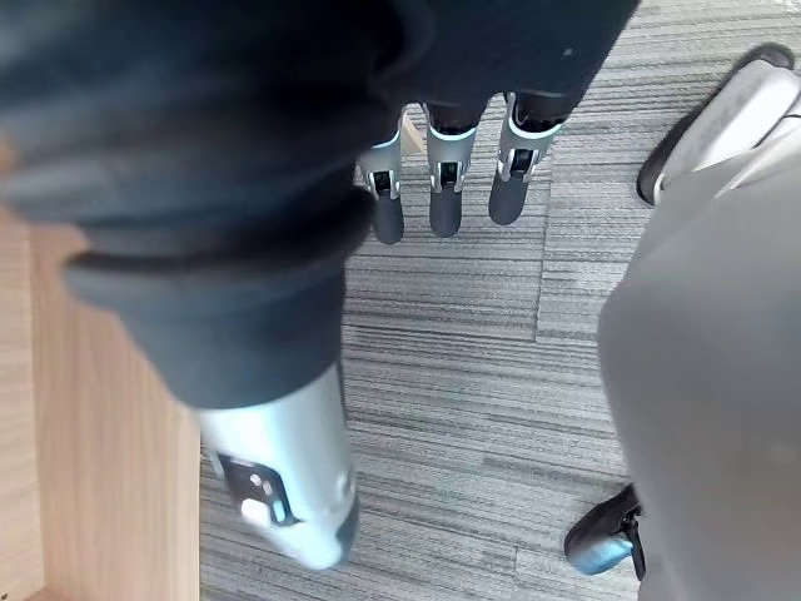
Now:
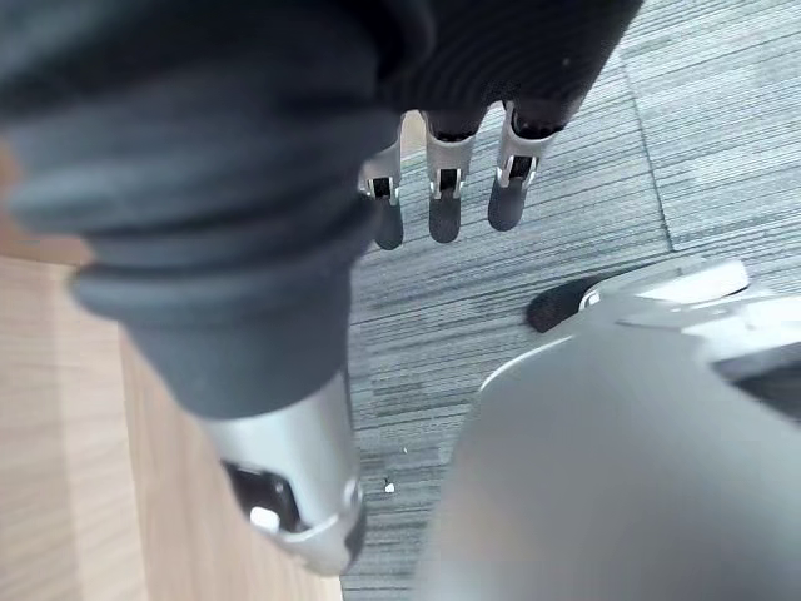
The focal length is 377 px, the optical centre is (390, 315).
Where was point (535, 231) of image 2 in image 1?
[427, 282]
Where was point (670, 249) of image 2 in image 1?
[533, 339]
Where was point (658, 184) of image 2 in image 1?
[544, 276]
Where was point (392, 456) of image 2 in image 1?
hidden
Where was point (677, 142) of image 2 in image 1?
[574, 240]
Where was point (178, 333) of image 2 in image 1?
on the gripper
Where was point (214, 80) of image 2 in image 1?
on the gripper
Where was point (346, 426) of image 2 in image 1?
on the gripper
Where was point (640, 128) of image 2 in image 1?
[546, 214]
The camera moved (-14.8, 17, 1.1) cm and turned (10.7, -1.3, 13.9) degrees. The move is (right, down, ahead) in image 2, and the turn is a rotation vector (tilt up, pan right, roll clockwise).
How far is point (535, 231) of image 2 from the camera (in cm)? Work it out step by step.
Match in image 1: (427, 282)
Lens distortion: small
Corrected for the turn = (427, 282) rotated by (-10.7, 1.3, -13.9) degrees = (435, 343)
Parallax in y = 343 - 231 = 112 px
Pixels from centre = 343 - 315 = 28 px
Depth = (focal length · move down - pixels from centre · move ahead) / parallax = (377 · 17 - 28 · 1.1) / 112 = (6409 - 30.8) / 112 = 6378.2 / 112 = 56.9 cm
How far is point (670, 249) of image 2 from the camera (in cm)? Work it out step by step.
Match in image 1: (533, 339)
Lens distortion: small
Corrected for the turn = (533, 339) rotated by (-10.7, 1.3, -13.9) degrees = (556, 373)
Parallax in y = 373 - 249 = 124 px
Pixels from centre = 373 - 315 = 58 px
Depth = (focal length · move down - pixels from centre · move ahead) / parallax = (377 · 17 - 58 · 1.1) / 124 = (6409 - 63.8) / 124 = 6345.2 / 124 = 51.2 cm
